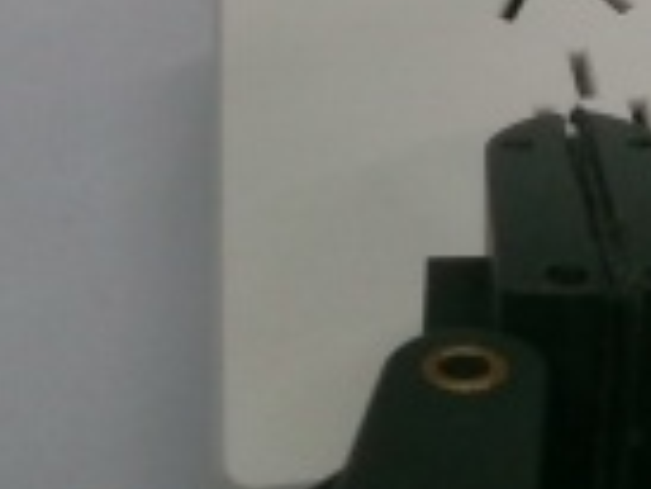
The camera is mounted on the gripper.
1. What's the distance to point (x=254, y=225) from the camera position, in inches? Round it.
About 5 inches.
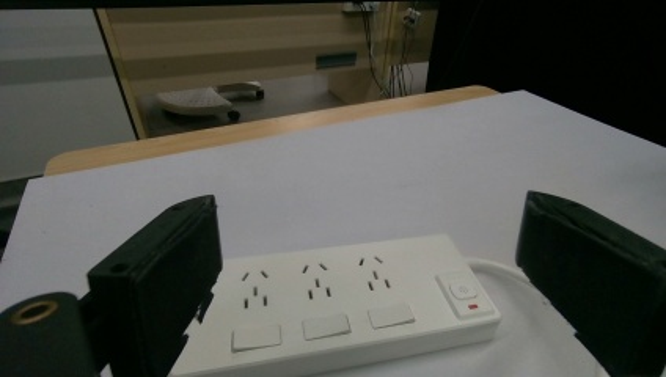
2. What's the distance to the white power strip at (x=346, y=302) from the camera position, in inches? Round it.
About 9 inches.
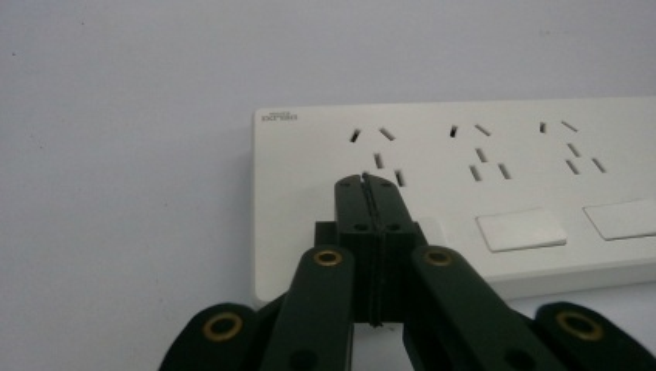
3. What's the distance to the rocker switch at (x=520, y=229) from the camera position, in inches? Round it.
About 5 inches.
